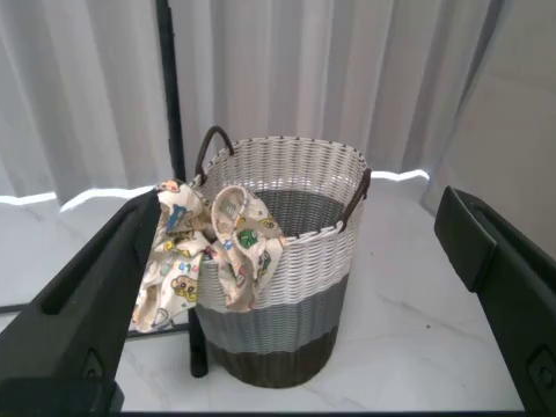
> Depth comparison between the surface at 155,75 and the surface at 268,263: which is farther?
The surface at 155,75.
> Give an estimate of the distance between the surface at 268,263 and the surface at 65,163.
Around 114.7 cm.
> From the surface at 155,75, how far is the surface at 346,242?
Around 96.5 cm.
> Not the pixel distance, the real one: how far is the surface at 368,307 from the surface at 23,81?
Around 129.0 cm.
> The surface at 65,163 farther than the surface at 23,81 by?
Around 18.5 cm.
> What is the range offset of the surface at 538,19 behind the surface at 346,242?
Around 43.4 cm.
